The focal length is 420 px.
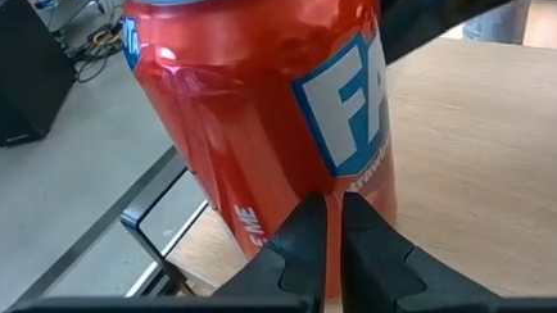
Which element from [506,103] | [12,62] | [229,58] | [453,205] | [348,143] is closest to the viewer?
[229,58]

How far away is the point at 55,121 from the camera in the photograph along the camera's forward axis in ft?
7.075

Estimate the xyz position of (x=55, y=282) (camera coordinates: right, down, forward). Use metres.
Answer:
(-0.763, 0.432, 1.453)

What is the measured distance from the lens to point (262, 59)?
9.0cm

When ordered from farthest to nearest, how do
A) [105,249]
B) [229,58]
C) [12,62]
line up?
[12,62] → [105,249] → [229,58]

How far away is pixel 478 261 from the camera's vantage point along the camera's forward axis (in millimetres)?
151

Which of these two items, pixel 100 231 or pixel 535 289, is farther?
pixel 100 231

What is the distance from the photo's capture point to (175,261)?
0.613ft

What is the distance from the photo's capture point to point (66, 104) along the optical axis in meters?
2.245

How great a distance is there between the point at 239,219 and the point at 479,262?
9.0 cm

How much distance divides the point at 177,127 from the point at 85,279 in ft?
5.010

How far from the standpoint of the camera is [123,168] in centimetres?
177.5

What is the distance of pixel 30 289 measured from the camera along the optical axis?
1.458 meters

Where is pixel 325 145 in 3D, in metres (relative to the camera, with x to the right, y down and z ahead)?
(0.012, -0.003, 0.108)

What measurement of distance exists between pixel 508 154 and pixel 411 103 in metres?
0.056

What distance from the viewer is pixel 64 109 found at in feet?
7.274

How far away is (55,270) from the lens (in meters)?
1.493

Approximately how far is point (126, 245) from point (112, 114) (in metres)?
0.837

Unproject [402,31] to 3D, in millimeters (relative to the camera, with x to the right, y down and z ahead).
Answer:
(42, -43, 139)

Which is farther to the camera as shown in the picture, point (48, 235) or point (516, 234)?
point (48, 235)

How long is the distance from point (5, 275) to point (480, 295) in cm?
183.4

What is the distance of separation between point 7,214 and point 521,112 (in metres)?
2.011
